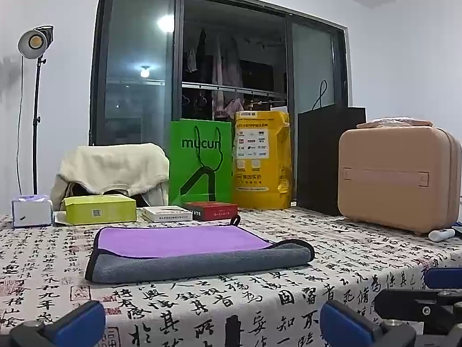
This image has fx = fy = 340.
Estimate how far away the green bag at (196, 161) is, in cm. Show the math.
True size ≈ 18.7 cm
Edges: (170, 162), (231, 161)
Size in pixels = √((231 - 170)² + (162 - 161)²) = 61 px
Depth = focal length × true size / size in pixels = 340 × 18.7 / 61 = 104.2 cm
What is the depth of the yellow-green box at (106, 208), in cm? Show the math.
True size ≈ 17.1 cm
Edges: (65, 211), (136, 207)
Size in pixels = √((136 - 65)² + (211 - 207)²) = 71 px
Depth = focal length × true size / size in pixels = 340 × 17.1 / 71 = 81.9 cm
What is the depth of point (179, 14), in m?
2.316
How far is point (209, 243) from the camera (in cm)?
56.6
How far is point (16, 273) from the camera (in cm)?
38.8
